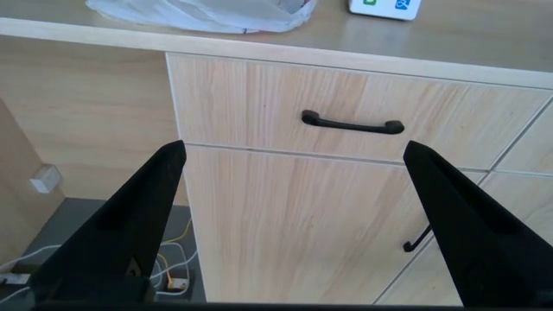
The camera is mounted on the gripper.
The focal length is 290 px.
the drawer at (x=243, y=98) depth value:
0.344 metres
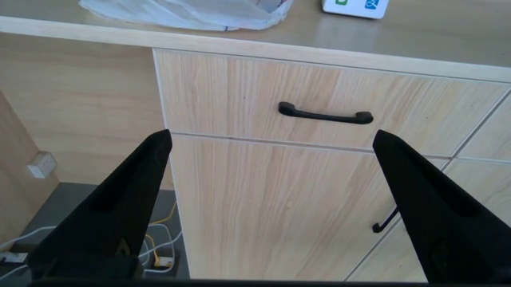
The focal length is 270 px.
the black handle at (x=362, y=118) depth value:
0.354 metres
